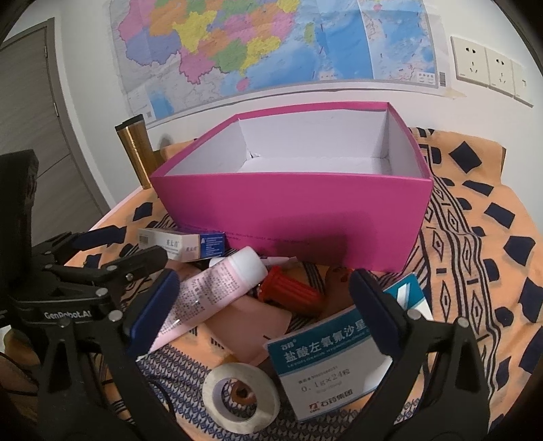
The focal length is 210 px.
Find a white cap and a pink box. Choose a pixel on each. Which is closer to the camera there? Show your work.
White cap: pixel (246, 261), depth ≈ 16.3 cm
Pink box: pixel (323, 183), depth ≈ 14.0 cm
Depths: 14.0 < 16.3
Closer: pink box
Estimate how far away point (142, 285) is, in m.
0.23
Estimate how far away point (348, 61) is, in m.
0.28
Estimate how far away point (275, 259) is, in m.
0.19
